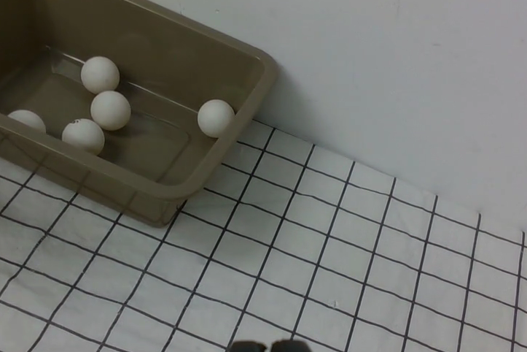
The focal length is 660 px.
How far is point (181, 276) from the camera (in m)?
0.597
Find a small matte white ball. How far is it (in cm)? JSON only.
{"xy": [111, 110], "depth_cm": 66.4}
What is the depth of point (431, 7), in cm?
57.4
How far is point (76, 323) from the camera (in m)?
0.550
